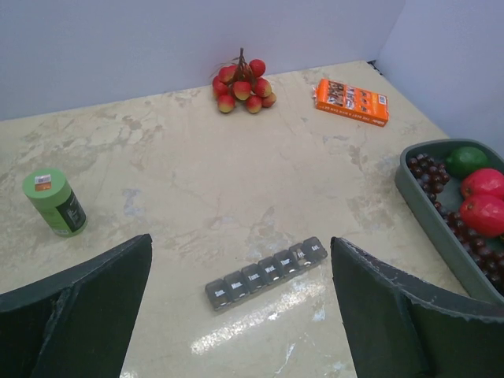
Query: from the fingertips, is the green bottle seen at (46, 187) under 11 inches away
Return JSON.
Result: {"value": false}
